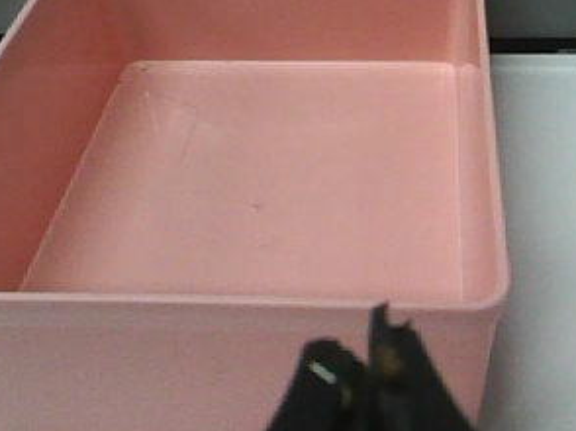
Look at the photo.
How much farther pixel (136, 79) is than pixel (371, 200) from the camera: 4.0 in.
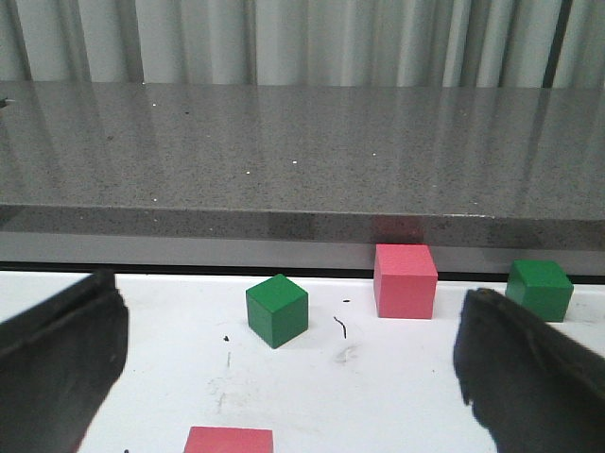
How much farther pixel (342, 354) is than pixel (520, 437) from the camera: 15.4 in.
